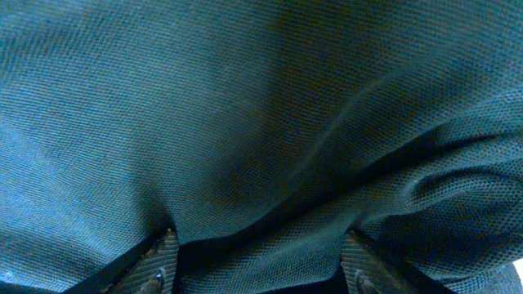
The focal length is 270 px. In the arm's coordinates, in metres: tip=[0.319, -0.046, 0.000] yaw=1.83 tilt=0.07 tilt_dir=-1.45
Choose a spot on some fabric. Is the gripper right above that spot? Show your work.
Fabric: at (257, 123)
Spot straight below the gripper: (258, 243)
Error right in the picture ≈ -0.001 m
Error up in the picture ≈ 0.043 m
Picture right, in the arm's axes = (cos(yaw), sin(yaw)) = (cos(1.83), sin(1.83)) = (-0.256, 0.967)
Picture up, in the arm's axes = (-sin(yaw), cos(yaw)) = (-0.967, -0.256)
Move = error right * picture right + error up * picture up = -0.001 * (-0.256, 0.967) + 0.043 * (-0.967, -0.256) = (-0.041, -0.012) m
Goal = tip + move = (0.319, -0.046) + (-0.041, -0.012) = (0.278, -0.058) m
Distance to move = sqrt((-0.041)^2 + (-0.012)^2) = 0.043 m
Lined up (within 0.02 m)? 0.043 >= 0.02, so no
